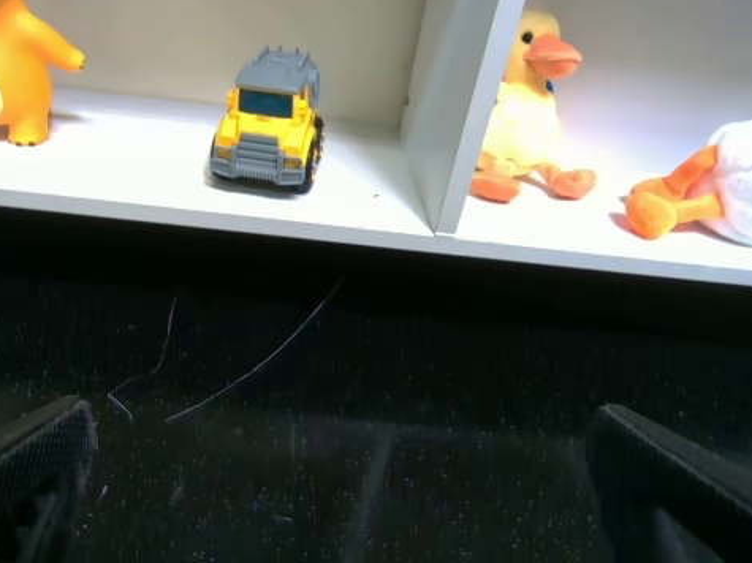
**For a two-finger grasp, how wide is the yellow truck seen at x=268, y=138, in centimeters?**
It measures about 6.0 cm.

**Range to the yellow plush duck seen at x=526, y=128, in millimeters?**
The depth is 345 mm.

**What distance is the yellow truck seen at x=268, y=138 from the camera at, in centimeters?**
29.3 cm.

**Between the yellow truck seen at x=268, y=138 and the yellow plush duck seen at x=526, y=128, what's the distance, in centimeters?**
I get 17.9 cm.

